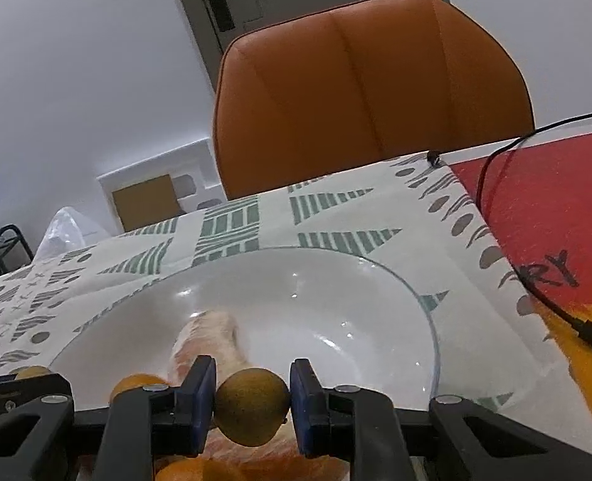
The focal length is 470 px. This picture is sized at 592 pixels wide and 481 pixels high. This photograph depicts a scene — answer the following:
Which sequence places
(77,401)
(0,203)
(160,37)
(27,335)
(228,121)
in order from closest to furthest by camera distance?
(77,401) → (27,335) → (228,121) → (160,37) → (0,203)

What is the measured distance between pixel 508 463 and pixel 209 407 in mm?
72

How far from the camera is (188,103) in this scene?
1557 mm

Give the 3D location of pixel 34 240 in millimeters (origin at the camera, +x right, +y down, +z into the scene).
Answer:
(-1096, -7, 1757)

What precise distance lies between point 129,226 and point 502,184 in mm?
1551

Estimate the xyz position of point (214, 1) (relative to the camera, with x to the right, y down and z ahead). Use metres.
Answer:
(-0.256, -0.802, 1.406)

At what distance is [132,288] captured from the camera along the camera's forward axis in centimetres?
36.0

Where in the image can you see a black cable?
(549, 299)

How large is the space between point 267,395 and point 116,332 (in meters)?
0.177

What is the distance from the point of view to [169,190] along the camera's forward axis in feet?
5.404

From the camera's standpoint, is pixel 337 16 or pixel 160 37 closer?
pixel 337 16

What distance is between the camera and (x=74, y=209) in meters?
1.705

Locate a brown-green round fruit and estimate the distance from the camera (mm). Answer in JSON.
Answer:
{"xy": [250, 408], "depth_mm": 112}

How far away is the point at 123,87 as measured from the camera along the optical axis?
1.518 metres

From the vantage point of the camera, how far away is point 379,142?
0.699 m

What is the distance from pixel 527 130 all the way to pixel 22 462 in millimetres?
705

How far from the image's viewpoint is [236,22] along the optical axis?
1.441 m

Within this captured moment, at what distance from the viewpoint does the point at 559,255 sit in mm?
261

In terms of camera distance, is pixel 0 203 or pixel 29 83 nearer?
pixel 29 83
